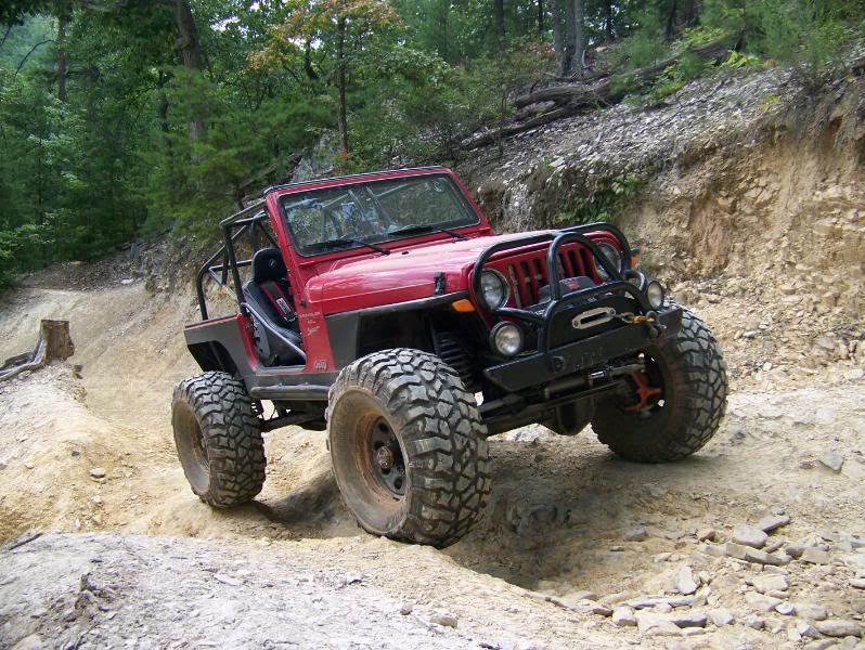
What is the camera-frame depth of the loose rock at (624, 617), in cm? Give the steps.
Edge pixels: (611, 619), (637, 619)
True size parallel to the image plane ~ 8.6 cm
Size in pixels = 637 - 611 = 26 px
Focal length ~ 870 px
Distance from the camera = focal length * true size / size in pixels = 870 * 8.6 / 26 = 287.8 cm
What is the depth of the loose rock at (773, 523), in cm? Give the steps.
Edge pixels: (759, 529), (788, 515)
True size parallel to the image plane ~ 13.6 cm
Size in pixels = sqrt((788 - 759)**2 + (529 - 515)**2) = 32 px
Distance from the camera = focal length * true size / size in pixels = 870 * 13.6 / 32 = 369.8 cm
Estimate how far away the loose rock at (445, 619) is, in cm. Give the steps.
Edge pixels: (430, 617), (457, 622)
True size parallel to the image plane ~ 9.2 cm
Size in pixels = sqrt((457 - 430)**2 + (622 - 617)**2) = 27 px
Distance from the camera = focal length * true size / size in pixels = 870 * 9.2 / 27 = 296.4 cm
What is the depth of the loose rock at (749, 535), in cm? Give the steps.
Edge pixels: (731, 531), (767, 540)
True size parallel to the image plane ~ 14.9 cm
Size in pixels = sqrt((767 - 731)**2 + (540 - 531)**2) = 37 px
Distance from the camera = focal length * true size / size in pixels = 870 * 14.9 / 37 = 350.4 cm
